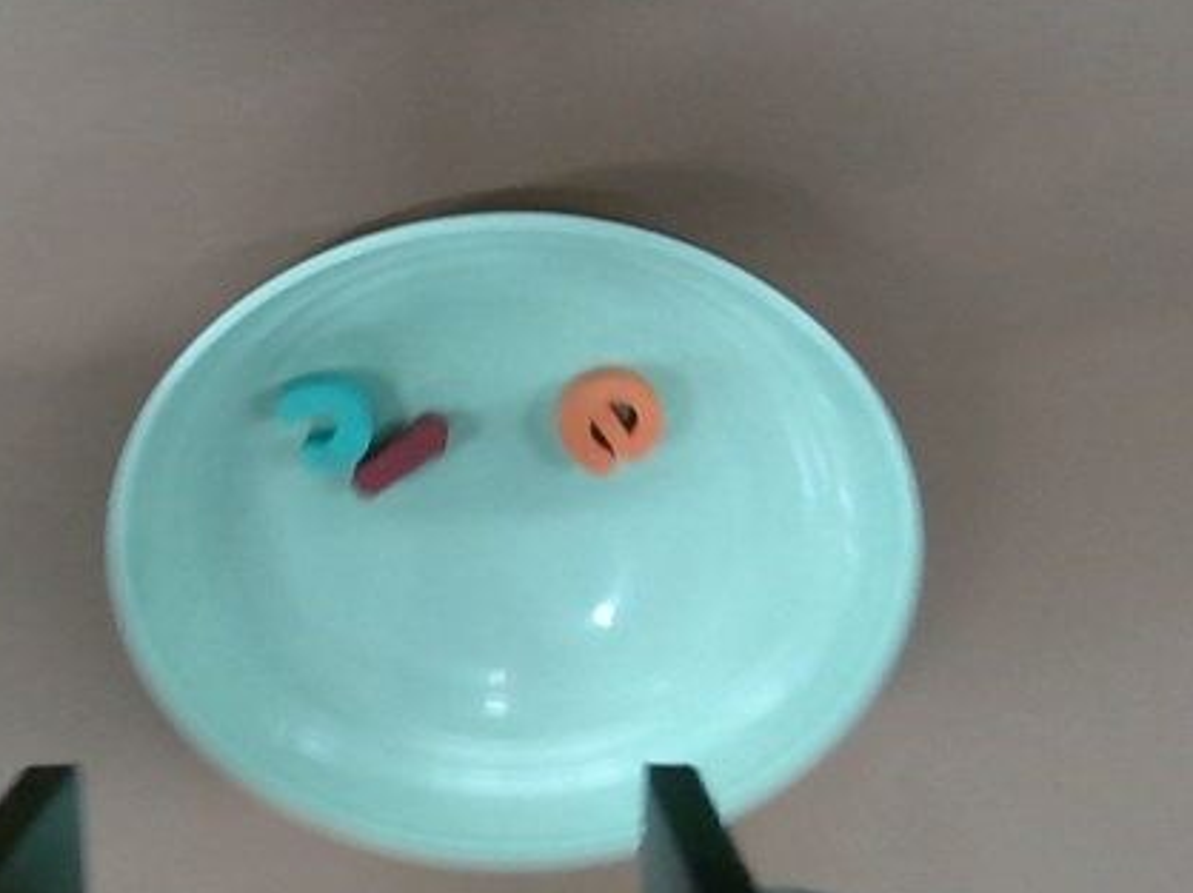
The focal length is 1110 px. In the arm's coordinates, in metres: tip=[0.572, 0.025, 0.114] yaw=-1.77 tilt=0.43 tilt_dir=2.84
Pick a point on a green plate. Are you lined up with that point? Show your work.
Green plate: pixel (769, 654)
Where the gripper would land: (412, 385)
Offset right in the image ~ 0.094 m
Offset up in the image ~ -0.079 m
Image right, in the arm's axes = (cos(yaw), sin(yaw)) = (cos(-1.77), sin(-1.77)) = (-0.198, -0.980)
Image up, in the arm's axes = (-sin(yaw), cos(yaw)) = (0.980, -0.198)
Move = offset right * image right + offset up * image up = 0.094 * (-0.198, -0.980) + (-0.079) * (0.980, -0.198) = (-0.096, -0.076) m
Target = tip + move = (0.572, 0.025) + (-0.096, -0.076) = (0.476, -0.051) m
Distance to move = sqrt((-0.096)**2 + (-0.076)**2) = 0.122 m
Lined up (within 0.02 m)? 0.122 >= 0.02, so no
